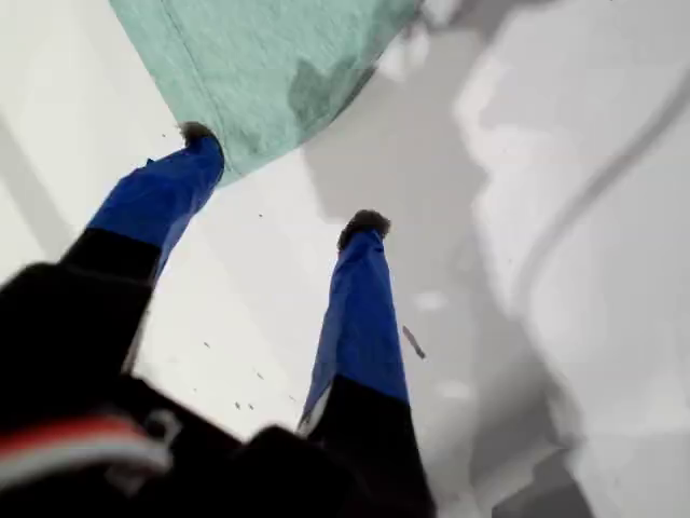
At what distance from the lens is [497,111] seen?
173 millimetres

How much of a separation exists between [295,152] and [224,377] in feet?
0.435

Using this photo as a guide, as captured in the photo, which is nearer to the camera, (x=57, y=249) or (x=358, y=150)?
(x=358, y=150)

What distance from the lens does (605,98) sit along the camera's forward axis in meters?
0.159

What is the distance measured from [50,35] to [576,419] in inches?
10.89

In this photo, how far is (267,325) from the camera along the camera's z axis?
252 millimetres

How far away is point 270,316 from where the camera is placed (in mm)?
249

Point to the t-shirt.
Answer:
[260,64]

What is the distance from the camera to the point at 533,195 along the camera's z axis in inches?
7.01

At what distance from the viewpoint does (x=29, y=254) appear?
1.018 ft

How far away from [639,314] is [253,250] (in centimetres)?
15.3

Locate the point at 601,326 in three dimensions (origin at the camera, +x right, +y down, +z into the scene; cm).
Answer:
(9.0, 2.3, 18.5)

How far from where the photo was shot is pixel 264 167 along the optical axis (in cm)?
21.9

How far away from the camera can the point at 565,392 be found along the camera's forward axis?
20.0 centimetres

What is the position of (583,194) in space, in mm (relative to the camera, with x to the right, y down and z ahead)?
(78, -21, 171)

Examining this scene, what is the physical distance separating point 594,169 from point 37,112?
0.830 feet

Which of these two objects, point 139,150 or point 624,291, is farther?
point 139,150
